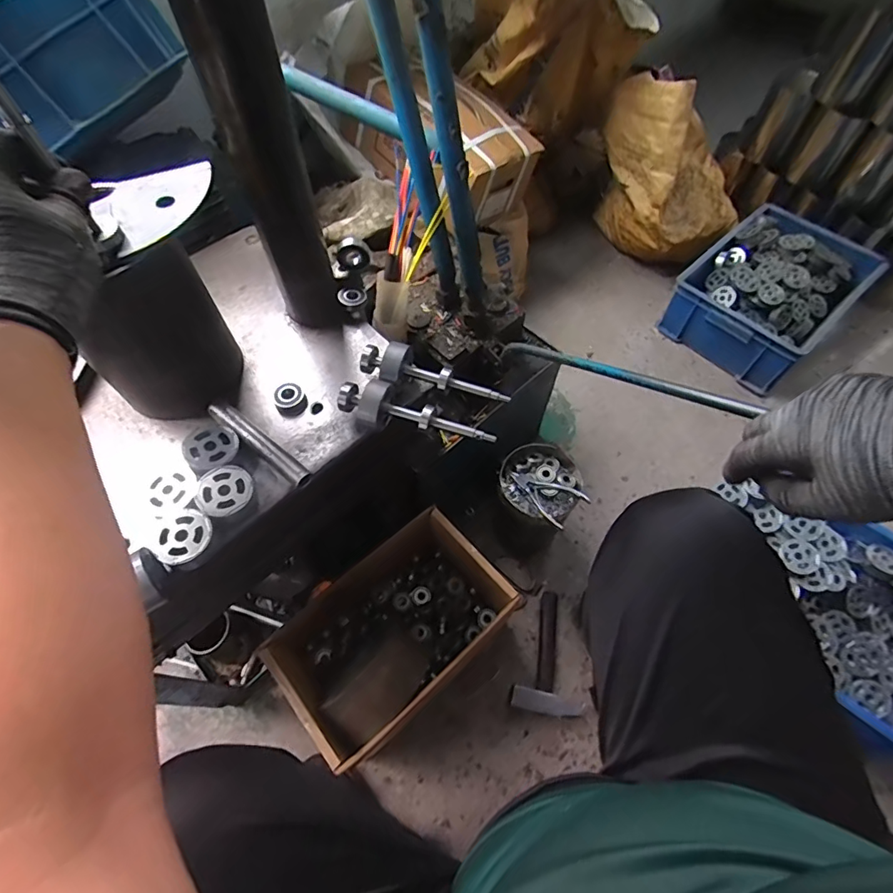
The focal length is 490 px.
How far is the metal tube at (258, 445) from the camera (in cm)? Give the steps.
Edge pixels: (214, 405), (306, 483)
Actual size ≈ 12.5 cm
Size in the image = √((306 − 214)² + (483 − 405)²) = 121 px
Depth = focal length × actual size ÷ size in the image = 490 × 12.5 ÷ 121 = 50.6 cm
